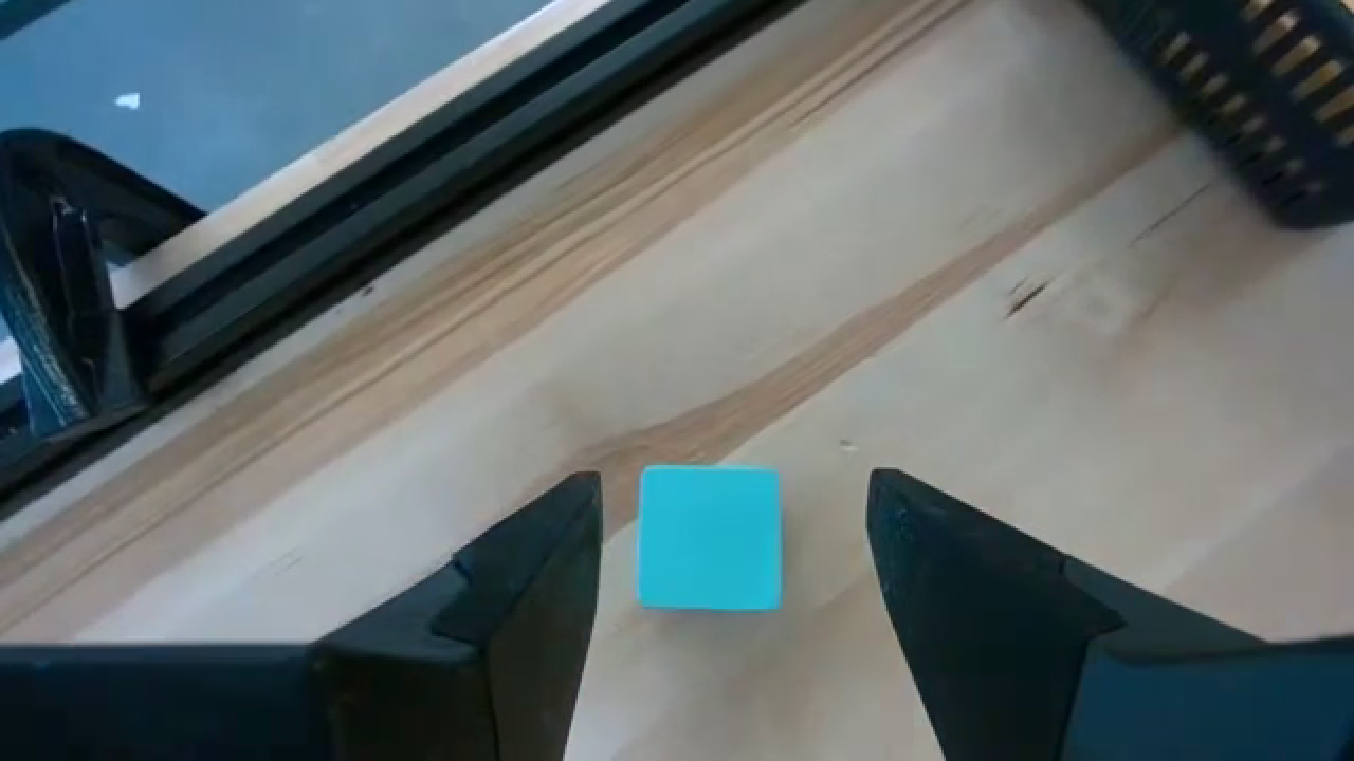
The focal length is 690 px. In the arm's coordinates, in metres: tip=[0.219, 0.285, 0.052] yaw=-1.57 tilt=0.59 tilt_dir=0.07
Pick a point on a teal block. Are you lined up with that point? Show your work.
Teal block: at (707, 561)
Spot straight below the gripper: (739, 517)
Error right in the picture ≈ -0.006 m
Error up in the picture ≈ -0.009 m
Picture right, in the arm's axes = (cos(yaw), sin(yaw)) = (cos(-1.57), sin(-1.57)) = (0.001, -1.000)
Picture up, in the arm's axes = (-sin(yaw), cos(yaw)) = (1.000, 0.001)
Move = error right · picture right + error up · picture up = -0.006 · (0.001, -1.000) + (-0.009) · (1.000, 0.001) = (-0.009, 0.006) m
New position = tip + move = (0.219, 0.285) + (-0.009, 0.006) = (0.210, 0.291) m
Distance to move = √((-0.009)² + 0.006²) = 0.011 m
Lined up (within 0.02 m)? 0.011 < 0.02, so yes
